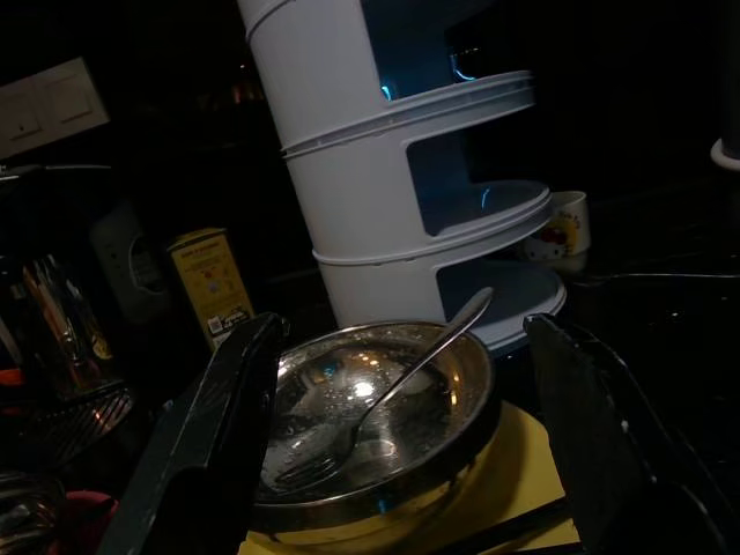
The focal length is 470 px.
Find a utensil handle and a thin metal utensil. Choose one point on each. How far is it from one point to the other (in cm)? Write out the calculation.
Utensil handle: pixel (474, 309), depth ≈ 28.4 cm
Thin metal utensil: pixel (322, 467), depth ≈ 24.9 cm
Gap across the image ≈ 12.0 cm
Depth gap = 28.4 − 24.9 = 3.5 cm
Total distance = √(gap across the image² + depth gap²) = √(12.0² + 3.5²) = 12.5 cm
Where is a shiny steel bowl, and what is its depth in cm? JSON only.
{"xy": [409, 473], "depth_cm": 18.4}
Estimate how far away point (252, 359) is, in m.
0.084
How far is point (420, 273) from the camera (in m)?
0.378
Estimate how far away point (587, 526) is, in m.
0.077
